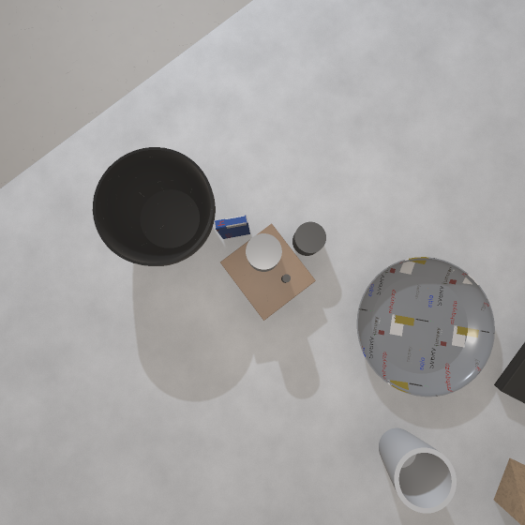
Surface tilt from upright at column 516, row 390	75 degrees
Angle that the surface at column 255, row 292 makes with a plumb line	90 degrees
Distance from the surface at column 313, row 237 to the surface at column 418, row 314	13.4 cm
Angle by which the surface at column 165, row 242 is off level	1 degree
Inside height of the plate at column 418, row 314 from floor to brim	1.2 cm
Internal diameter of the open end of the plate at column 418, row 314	13.2 cm
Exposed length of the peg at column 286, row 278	1.9 cm
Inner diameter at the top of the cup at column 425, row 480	4.3 cm
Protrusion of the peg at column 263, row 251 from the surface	3.6 cm
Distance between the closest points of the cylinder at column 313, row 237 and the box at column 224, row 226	4.4 cm
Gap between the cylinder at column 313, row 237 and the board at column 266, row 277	0.5 cm
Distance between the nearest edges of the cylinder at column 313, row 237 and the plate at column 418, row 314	5.9 cm
